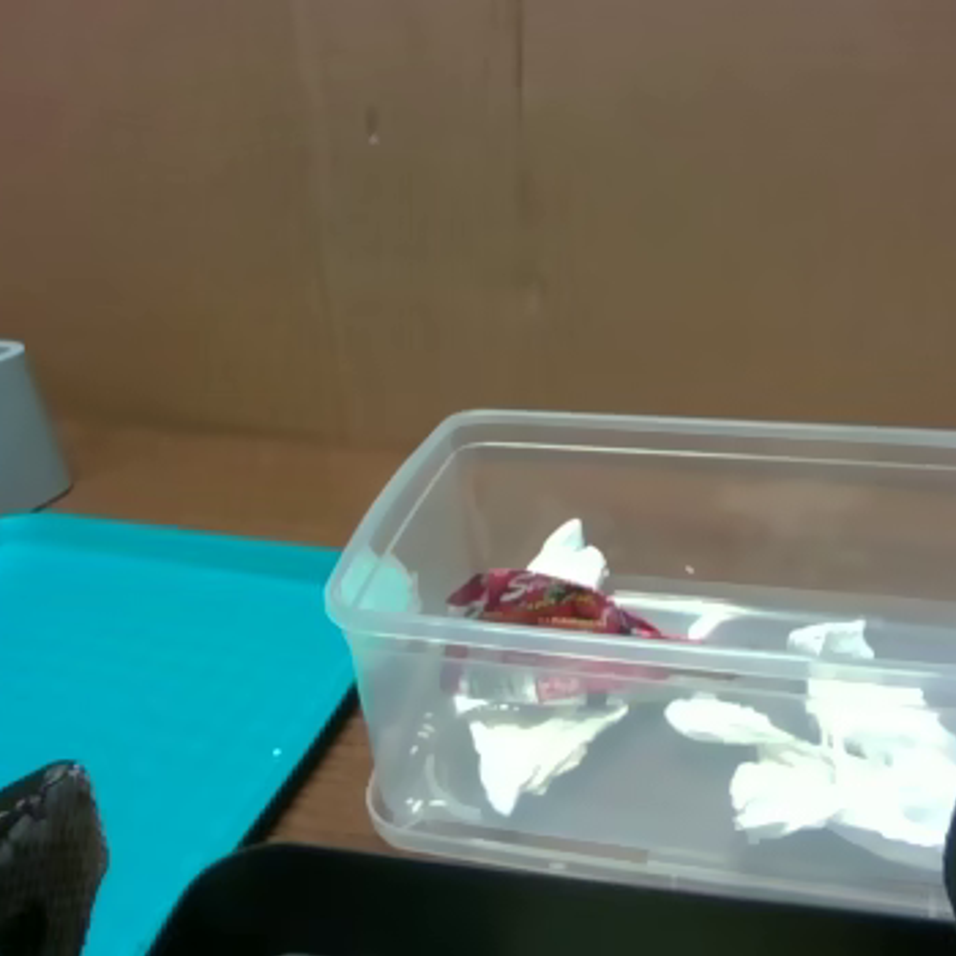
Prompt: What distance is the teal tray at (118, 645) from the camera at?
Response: 44.7 centimeters

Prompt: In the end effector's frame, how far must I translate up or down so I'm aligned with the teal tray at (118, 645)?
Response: down by 18.7 centimeters

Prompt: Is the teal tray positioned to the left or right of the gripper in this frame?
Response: left

